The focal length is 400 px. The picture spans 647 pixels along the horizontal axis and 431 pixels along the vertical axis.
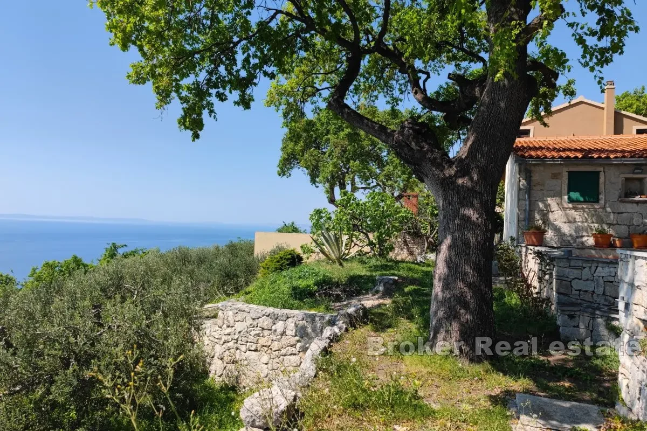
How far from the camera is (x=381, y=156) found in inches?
854

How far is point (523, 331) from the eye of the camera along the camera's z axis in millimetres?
6695

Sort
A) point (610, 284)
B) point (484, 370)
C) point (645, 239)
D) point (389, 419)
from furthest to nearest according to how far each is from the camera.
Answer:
point (645, 239) → point (610, 284) → point (484, 370) → point (389, 419)

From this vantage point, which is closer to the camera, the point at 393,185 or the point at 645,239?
the point at 645,239

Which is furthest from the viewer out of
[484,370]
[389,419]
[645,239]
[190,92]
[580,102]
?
[580,102]

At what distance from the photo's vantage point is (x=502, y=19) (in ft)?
18.0

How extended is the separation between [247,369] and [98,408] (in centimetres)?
293

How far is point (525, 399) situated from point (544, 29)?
4387 millimetres

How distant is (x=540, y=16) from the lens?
559 cm

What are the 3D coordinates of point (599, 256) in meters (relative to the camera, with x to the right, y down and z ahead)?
(7.23, 1.08, 10.42)

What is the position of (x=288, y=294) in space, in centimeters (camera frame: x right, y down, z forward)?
(-84, 189, 951)

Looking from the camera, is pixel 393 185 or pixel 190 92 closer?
pixel 190 92

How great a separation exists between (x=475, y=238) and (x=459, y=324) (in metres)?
1.24

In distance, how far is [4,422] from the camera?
5.16 meters

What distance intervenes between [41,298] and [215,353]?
259 inches

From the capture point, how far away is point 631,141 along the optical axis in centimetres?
1226

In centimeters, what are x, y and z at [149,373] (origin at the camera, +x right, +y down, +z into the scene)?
(-259, 235, 591)

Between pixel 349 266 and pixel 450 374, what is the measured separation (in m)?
6.73

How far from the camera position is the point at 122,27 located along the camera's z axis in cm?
714

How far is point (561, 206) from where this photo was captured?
36.9 feet

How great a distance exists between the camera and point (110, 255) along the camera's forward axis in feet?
69.9

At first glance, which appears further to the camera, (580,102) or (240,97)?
(580,102)

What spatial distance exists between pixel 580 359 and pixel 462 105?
14.9 feet
